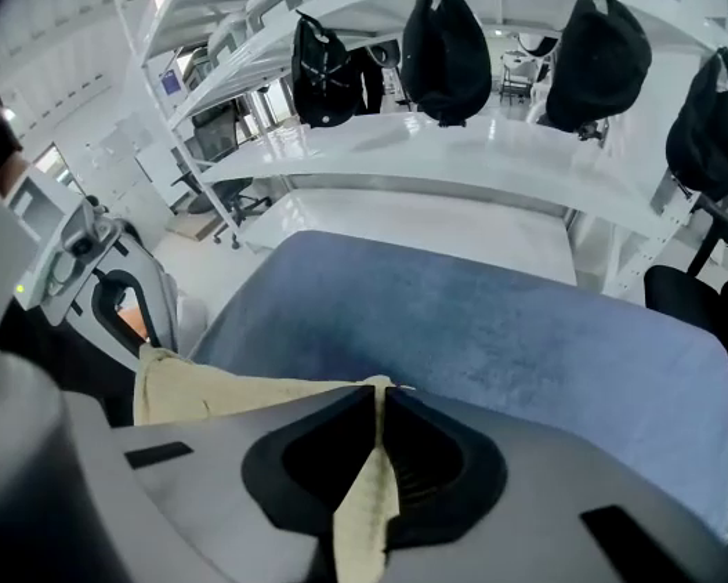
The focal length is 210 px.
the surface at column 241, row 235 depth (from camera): 55.8 inches
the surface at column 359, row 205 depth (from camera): 48.1 inches
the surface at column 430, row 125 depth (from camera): 23.4 inches
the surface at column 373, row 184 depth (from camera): 50.5 inches
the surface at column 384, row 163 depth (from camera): 19.0 inches
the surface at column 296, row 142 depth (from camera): 30.9 inches
